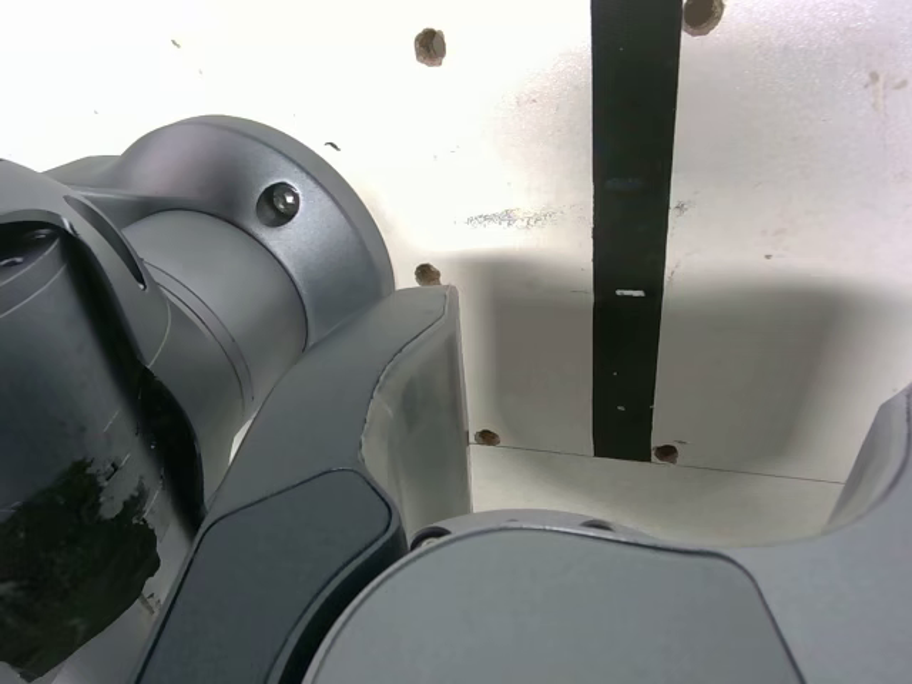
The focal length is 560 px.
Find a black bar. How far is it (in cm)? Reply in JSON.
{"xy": [634, 32], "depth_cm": 12.9}
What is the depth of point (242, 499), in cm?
7.3
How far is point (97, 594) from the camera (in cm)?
10.5
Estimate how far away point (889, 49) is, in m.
0.118
